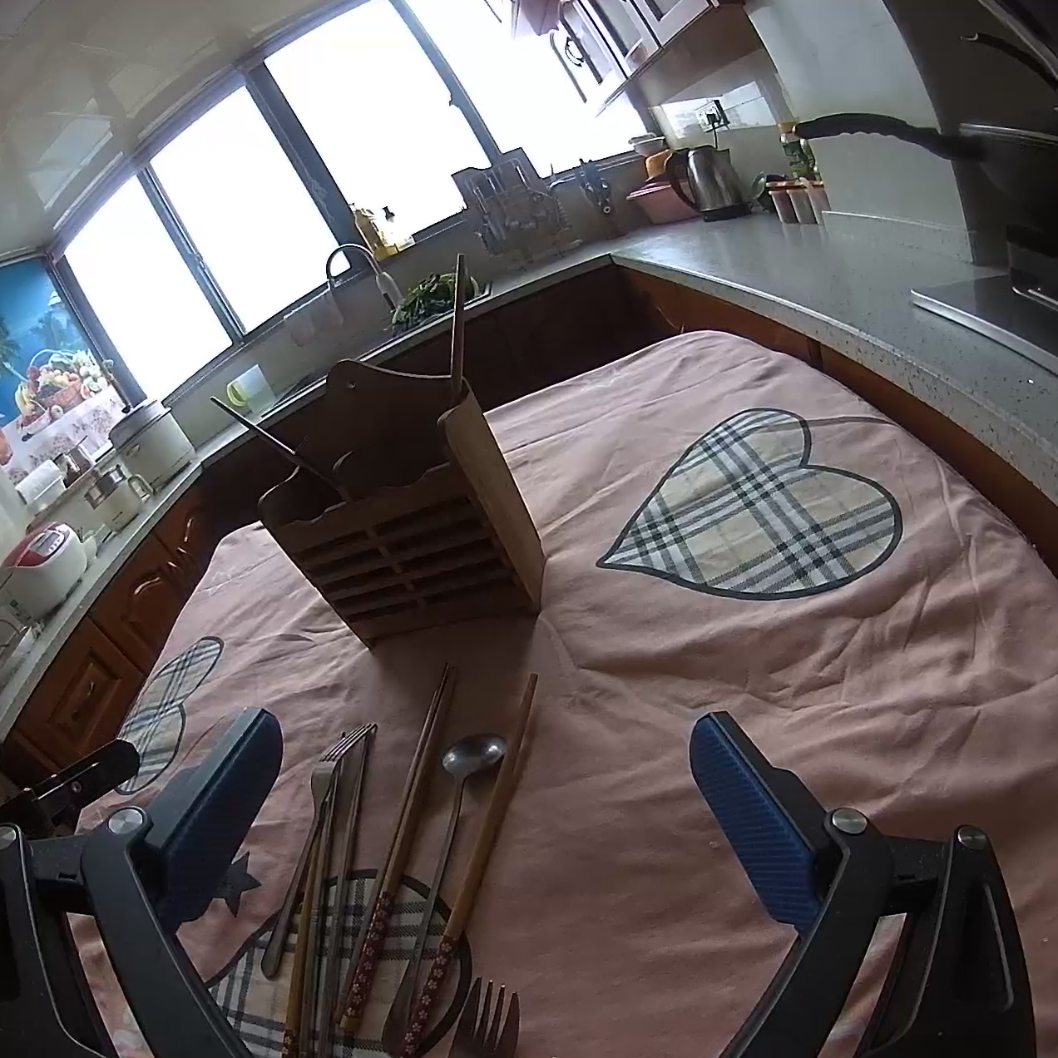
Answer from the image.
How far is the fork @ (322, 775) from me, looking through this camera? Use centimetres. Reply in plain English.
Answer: Judging by eye, the fork @ (322, 775) is 29.3 centimetres from the camera.
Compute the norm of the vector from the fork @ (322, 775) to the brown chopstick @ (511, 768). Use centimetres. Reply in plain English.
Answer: Measured point to point, the fork @ (322, 775) and the brown chopstick @ (511, 768) are 13.0 centimetres apart.
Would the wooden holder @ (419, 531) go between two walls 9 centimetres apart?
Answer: No.
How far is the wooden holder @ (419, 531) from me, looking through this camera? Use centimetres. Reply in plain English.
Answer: Judging by eye, the wooden holder @ (419, 531) is 30.2 centimetres from the camera.
